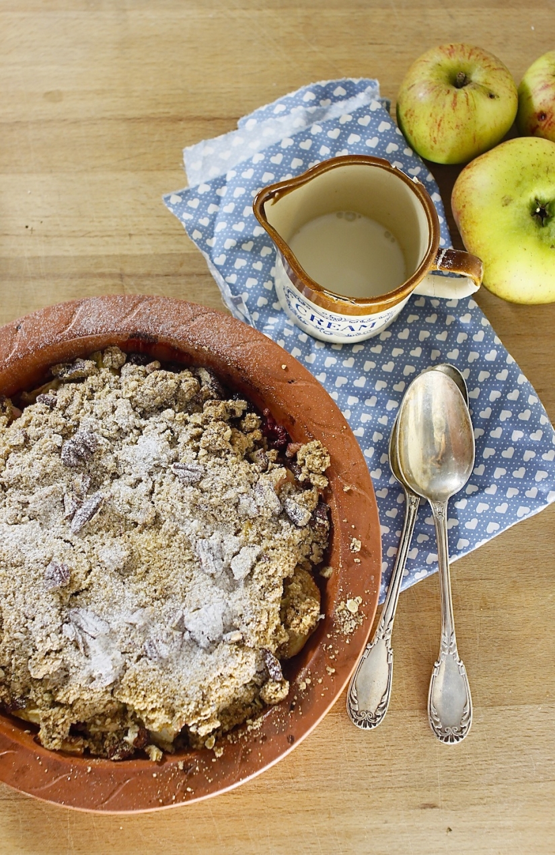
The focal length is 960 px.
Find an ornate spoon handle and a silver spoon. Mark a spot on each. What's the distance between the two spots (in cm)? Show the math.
Ornate spoon handle: at (448, 659), depth ≈ 52.4 cm
Silver spoon: at (438, 481), depth ≈ 52.3 cm
Gap across the image ≈ 9.7 cm
Depth gap = 52.4 − 52.3 = 0.1 cm
Straight-line distance = √(gap across the image² + depth gap²) = √(9.7² + 0.1²) = 9.7 cm
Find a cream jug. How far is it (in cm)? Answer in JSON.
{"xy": [357, 247], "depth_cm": 55.1}
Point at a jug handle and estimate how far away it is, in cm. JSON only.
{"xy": [450, 282], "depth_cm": 51.7}
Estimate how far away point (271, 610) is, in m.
0.443
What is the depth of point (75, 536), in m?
0.446
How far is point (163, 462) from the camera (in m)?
0.456
